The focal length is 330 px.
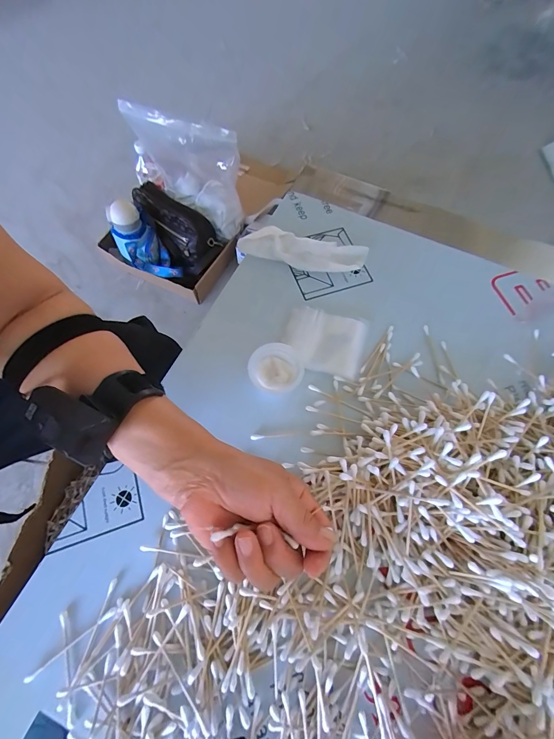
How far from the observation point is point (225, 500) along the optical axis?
0.23 metres

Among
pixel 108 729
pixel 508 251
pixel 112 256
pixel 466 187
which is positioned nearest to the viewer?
pixel 108 729

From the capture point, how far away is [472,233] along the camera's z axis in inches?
18.04

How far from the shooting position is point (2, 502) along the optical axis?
70.6 cm

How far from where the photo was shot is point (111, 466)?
0.31 metres

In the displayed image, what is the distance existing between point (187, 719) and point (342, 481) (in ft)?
0.66

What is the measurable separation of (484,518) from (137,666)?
0.945ft

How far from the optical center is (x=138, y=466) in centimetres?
24.8

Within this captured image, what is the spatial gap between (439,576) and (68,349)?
0.34 m

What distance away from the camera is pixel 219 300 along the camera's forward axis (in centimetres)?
56.5

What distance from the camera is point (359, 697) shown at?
0.25m

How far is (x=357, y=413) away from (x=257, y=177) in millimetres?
1072

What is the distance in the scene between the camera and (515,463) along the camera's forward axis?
11.10 inches

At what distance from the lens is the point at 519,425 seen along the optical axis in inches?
11.78

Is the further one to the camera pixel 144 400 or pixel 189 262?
pixel 189 262

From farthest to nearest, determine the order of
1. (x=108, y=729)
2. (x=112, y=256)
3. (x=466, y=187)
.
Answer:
(x=466, y=187), (x=112, y=256), (x=108, y=729)

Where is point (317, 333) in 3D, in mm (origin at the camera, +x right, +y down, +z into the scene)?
(45, -40, 360)

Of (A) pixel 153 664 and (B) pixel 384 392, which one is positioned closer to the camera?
(A) pixel 153 664

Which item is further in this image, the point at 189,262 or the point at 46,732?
the point at 189,262

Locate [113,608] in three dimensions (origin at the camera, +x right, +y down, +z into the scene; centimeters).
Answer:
(-13.3, 19.4, 26.5)

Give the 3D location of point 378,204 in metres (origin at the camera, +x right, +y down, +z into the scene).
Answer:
(0.143, -0.232, 0.459)

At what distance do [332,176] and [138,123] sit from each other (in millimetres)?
588

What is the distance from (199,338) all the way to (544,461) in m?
0.52
